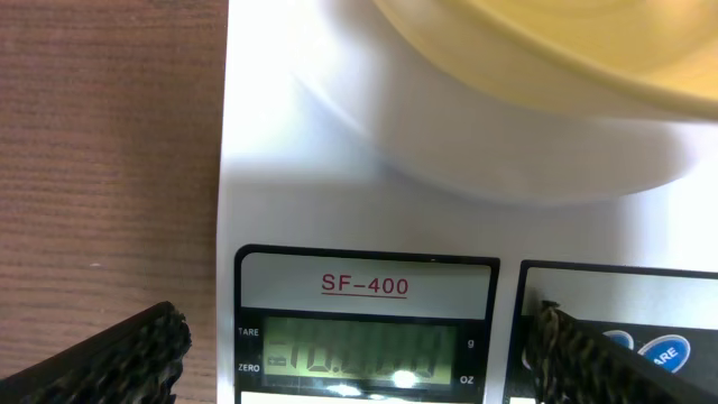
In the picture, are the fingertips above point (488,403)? Yes
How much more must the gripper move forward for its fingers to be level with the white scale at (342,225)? About 0.4 inches
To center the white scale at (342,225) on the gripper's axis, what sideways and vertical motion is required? Left by 0.2 inches; up by 1.0 inches
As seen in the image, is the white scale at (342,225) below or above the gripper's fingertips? Above
